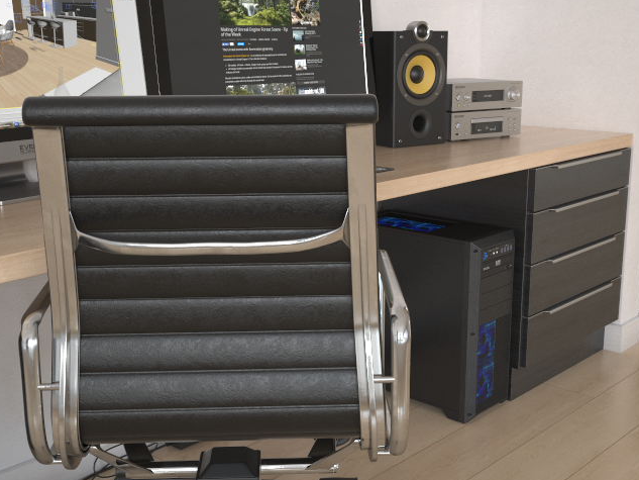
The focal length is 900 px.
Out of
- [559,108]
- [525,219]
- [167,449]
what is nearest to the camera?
[167,449]

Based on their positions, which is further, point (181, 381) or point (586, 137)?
point (586, 137)

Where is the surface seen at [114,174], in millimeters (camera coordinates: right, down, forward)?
(-283, -90, 1239)

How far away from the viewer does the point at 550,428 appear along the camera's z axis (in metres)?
2.48

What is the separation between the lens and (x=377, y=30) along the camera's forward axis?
2.81 metres

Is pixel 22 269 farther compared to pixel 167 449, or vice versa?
pixel 167 449

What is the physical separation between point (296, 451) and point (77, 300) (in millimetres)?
1169

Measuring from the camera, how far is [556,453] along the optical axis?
7.65ft

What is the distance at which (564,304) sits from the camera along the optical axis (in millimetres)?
2709

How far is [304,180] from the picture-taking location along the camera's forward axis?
4.12 ft

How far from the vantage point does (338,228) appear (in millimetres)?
1264

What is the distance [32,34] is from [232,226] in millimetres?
790

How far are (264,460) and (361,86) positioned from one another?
1251 mm

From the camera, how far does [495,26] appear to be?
320 cm

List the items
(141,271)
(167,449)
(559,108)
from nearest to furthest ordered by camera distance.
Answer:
(141,271), (167,449), (559,108)

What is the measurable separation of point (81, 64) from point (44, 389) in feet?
2.70

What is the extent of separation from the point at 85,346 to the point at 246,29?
3.68 ft

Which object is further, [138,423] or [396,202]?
[396,202]

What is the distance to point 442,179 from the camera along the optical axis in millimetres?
2157

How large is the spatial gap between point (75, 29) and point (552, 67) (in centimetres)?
177

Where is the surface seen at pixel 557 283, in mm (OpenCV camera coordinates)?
(715, 130, 2680)

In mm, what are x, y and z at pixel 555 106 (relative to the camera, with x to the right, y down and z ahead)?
(815, -460, 3088)

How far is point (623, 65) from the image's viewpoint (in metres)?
2.90
